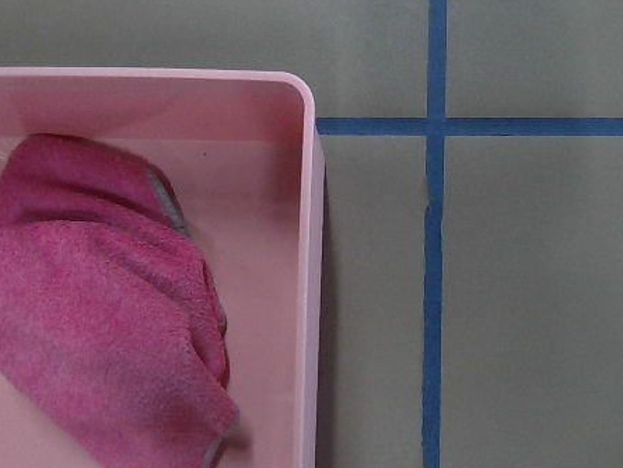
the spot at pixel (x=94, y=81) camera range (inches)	11.7
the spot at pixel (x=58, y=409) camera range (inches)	13.7
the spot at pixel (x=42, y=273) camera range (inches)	13.4
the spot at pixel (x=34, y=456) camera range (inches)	15.3
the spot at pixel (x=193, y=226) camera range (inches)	15.1
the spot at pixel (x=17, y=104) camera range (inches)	13.3
